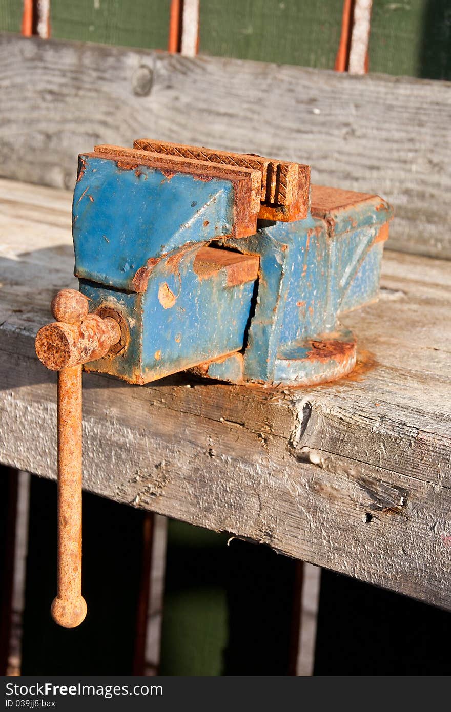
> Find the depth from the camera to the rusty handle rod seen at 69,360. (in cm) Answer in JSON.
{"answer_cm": 66.3}
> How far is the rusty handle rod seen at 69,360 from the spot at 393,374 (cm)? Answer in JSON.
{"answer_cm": 24.2}
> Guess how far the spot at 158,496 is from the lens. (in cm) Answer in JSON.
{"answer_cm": 82.6}
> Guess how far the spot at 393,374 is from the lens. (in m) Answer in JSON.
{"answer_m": 0.827}
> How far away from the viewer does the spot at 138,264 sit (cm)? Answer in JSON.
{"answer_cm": 69.2}
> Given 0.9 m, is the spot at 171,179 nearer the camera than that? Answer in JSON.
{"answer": true}
